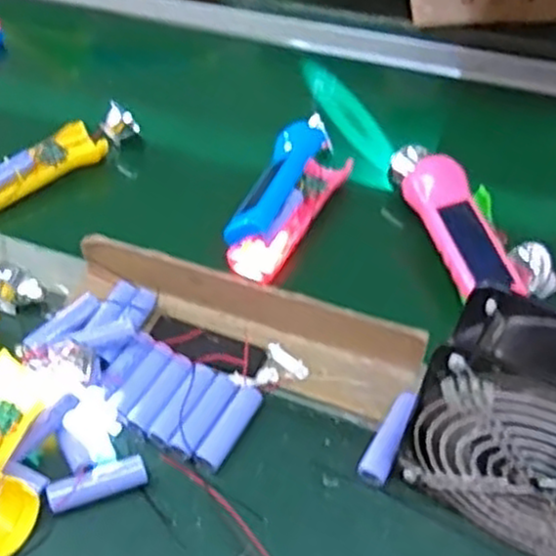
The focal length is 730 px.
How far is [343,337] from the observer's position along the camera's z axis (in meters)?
0.551

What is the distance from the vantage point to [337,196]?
2.372 feet

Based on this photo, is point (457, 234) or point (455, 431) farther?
point (457, 234)

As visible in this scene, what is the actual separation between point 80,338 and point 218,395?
0.356ft

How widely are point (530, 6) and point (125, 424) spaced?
66.5 centimetres

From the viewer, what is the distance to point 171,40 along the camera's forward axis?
104.8cm

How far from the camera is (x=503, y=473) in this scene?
0.422m

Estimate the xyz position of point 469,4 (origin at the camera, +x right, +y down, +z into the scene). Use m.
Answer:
(0.207, -0.302, 0.865)

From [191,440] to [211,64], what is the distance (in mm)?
722

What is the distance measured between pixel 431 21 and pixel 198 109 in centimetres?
38.6

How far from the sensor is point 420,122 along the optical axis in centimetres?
97.5

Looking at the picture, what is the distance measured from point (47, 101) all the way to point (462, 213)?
29.93 inches

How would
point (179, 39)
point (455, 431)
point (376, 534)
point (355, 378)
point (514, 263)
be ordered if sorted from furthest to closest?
point (179, 39) > point (514, 263) > point (355, 378) > point (376, 534) > point (455, 431)

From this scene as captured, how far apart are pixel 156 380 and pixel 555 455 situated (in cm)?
26.2

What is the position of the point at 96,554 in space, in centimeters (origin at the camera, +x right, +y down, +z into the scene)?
(-11.5, 17.5, 44.7)

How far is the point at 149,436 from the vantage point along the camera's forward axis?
494 millimetres

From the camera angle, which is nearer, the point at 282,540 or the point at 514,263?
the point at 282,540

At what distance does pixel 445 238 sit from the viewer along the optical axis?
0.612m

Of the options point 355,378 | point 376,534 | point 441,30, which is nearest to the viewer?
point 376,534

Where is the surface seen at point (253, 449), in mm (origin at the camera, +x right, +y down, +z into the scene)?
(-18, 119, 506)

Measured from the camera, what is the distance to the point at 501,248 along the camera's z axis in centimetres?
61.6

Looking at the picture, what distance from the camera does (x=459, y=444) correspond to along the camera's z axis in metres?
0.427

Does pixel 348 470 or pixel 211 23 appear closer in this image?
pixel 348 470
